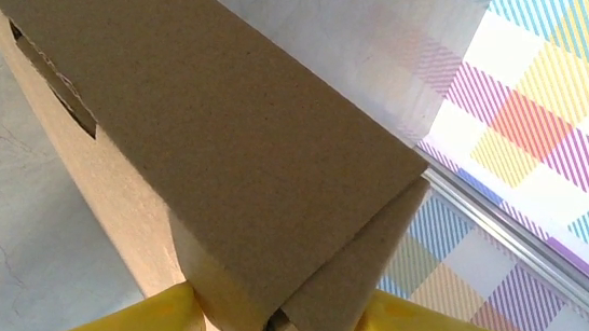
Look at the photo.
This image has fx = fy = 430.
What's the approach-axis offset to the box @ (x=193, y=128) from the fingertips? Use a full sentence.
The axial distance from the jaws to the box @ (x=193, y=128) is 0.4 in.
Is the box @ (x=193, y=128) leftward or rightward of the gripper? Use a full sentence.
Relative to my fingers, the box @ (x=193, y=128) is on my left.
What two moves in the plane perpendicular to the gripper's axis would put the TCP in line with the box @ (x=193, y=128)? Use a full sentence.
Move the gripper 0.7 in to the left and 1.5 in up.
